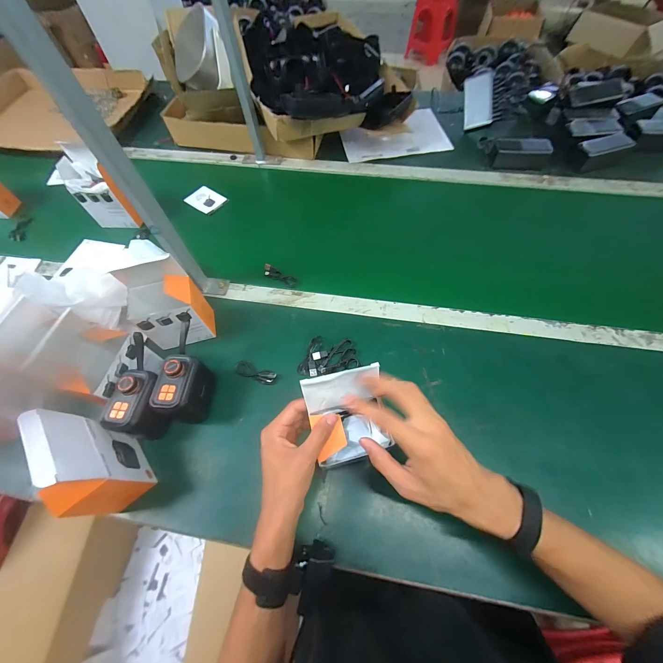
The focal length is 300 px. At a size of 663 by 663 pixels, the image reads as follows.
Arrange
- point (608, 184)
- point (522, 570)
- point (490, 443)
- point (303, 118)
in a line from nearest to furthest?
1. point (522, 570)
2. point (490, 443)
3. point (303, 118)
4. point (608, 184)

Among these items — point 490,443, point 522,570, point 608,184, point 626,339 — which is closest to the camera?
point 522,570

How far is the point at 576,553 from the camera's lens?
0.30m

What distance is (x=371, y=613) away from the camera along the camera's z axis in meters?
0.37

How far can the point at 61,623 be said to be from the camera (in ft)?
2.41

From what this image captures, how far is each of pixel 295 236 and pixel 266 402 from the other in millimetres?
547

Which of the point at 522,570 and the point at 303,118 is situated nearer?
the point at 522,570

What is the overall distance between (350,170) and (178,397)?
0.71m

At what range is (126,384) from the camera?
41.8 centimetres

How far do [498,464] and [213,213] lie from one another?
2.615 ft

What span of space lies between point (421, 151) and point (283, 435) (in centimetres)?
84.0

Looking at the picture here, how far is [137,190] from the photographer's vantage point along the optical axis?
16.79 inches

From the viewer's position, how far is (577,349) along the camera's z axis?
53.8cm

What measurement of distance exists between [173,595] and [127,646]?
0.16 meters

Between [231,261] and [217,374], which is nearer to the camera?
[217,374]

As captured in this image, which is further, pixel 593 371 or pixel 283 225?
pixel 283 225

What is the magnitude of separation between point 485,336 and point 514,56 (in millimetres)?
2120

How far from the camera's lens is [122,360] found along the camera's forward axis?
44.4cm

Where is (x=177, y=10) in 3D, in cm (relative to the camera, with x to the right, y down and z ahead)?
(-38.9, -81.0, 75.5)

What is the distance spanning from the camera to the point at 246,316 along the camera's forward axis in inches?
23.38

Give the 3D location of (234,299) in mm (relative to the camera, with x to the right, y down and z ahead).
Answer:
(-198, -66, 611)

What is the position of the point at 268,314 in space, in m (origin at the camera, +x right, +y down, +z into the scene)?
(-0.126, -0.033, 0.593)

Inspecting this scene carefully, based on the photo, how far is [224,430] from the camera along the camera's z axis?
0.48 meters
